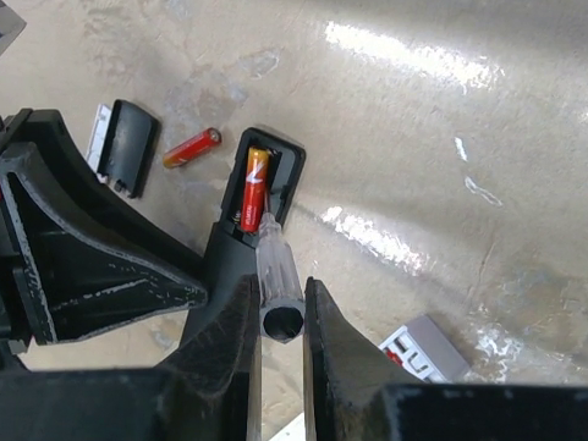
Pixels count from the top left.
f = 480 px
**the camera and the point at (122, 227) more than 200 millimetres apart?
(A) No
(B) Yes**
(B) Yes

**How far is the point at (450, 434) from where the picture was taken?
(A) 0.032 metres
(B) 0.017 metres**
(A) 0.032 metres

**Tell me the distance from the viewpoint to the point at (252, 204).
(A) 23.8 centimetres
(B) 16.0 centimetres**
(A) 23.8 centimetres

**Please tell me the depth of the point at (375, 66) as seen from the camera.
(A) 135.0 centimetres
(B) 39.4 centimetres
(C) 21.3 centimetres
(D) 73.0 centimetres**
(C) 21.3 centimetres

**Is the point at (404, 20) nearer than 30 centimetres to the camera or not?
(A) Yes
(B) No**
(A) Yes

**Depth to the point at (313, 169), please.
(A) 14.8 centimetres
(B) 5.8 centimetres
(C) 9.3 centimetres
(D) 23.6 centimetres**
(D) 23.6 centimetres

